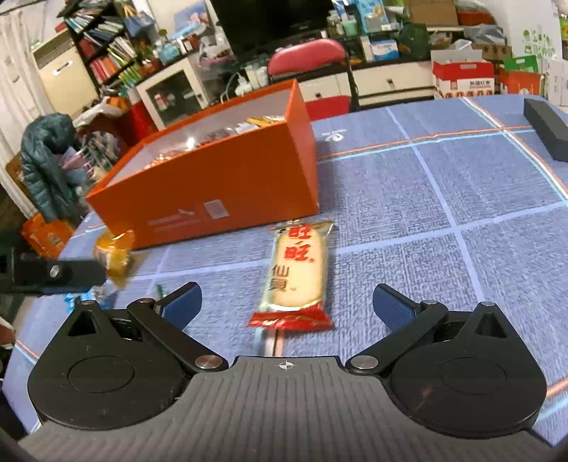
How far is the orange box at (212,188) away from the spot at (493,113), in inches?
roughly 17.5 in
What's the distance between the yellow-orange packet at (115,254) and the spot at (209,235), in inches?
roughly 5.2 in
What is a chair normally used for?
A chair is normally used for sitting on.
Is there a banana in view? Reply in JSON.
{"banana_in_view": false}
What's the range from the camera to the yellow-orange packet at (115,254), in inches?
roughly 11.2 in
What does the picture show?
A black gripper reaches over a blue cloth with striped lines, where a yellow and red wrapped packet lies near an orange box in a cluttered room.
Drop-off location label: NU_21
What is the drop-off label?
The drop-off label is NU_21.
